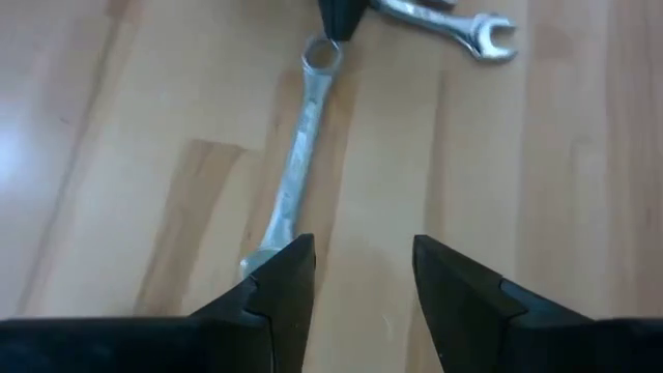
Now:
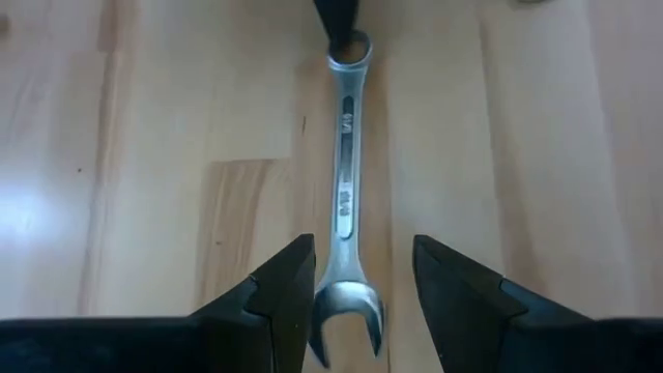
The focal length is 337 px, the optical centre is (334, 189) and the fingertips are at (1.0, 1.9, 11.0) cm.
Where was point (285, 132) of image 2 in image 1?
[260, 124]
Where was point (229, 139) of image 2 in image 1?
[209, 122]
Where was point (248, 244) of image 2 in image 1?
[205, 221]
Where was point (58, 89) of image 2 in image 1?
[59, 44]
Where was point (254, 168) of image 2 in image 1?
[226, 153]
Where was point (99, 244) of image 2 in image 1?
[70, 196]
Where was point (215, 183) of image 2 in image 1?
[189, 160]
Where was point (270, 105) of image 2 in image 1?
[250, 97]
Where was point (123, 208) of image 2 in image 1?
[99, 166]
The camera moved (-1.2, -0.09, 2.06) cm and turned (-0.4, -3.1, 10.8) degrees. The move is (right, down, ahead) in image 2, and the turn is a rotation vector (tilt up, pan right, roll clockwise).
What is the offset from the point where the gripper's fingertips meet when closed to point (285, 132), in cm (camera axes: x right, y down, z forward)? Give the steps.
Same point in image 1: (260, 124)
Lens distortion: small
With the camera's turn undone = (260, 124) rotated by (0.4, 3.1, -10.8) degrees = (268, 135)
Shift in x = 268 − 285 = -17 px
Pixels from centre = 268 − 334 = -66 px
Depth = (focal length × move right − pixels from centre × move ahead) ÷ shift = (337 × (-1.2) − (-66) × 2.06) ÷ (-17) = (-404.4 − (-135.96)) ÷ (-17) = -268.44 ÷ (-17) = 15.8 cm
Right of the camera = (x − centre x) × depth ÷ focal length = (285 − 334) × 15.8 ÷ 337 = -2.3 cm
Down from the camera = (y − centre y) × depth ÷ focal length = (132 − 189) × 15.8 ÷ 337 = -2.7 cm
Offset = (right, down, depth) − fingertips = (-2.3, -2.7, 15.8) − (1.0, 1.9, 11.0) = (-3.3, -4.6, 4.8) cm
Between the fingers? no
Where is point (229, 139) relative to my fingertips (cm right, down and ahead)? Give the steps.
Same point in image 1: (209, 122)
Lens distortion: small
With the camera's turn undone = (209, 122) rotated by (0.4, 3.1, -10.8) degrees = (219, 143)
Shift in x = 219 − 229 = -10 px
Pixels from centre = 219 − 334 = -115 px
Depth = (focal length × move right − pixels from centre × move ahead) ÷ shift = (337 × (-1.2) − (-115) × 2.06) ÷ (-10) = (-404.4 − (-236.9)) ÷ (-10) = -167.5 ÷ (-10) = 16.8 cm
Right of the camera = (x − centre x) × depth ÷ focal length = (229 − 334) × 16.8 ÷ 337 = -5.2 cm
Down from the camera = (y − centre y) × depth ÷ focal length = (139 − 189) × 16.8 ÷ 337 = -2.5 cm
Offset = (right, down, depth) − fingertips = (-5.2, -2.5, 16.8) − (1.0, 1.9, 11.0) = (-6.2, -4.4, 5.8) cm
Between the fingers? no
